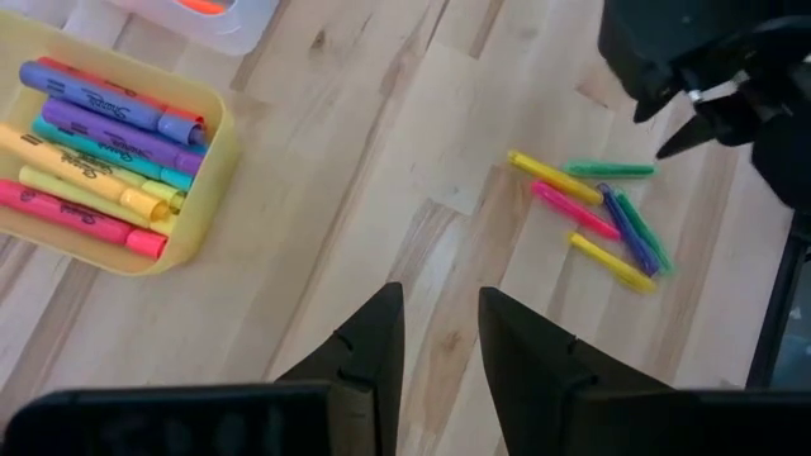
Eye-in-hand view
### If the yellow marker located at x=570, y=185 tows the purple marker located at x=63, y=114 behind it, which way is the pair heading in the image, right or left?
Right.

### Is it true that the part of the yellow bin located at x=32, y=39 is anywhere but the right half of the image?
Yes.

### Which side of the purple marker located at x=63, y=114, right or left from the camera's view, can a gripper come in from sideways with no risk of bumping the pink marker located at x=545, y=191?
Left.

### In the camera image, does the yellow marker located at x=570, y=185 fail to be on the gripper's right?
No.

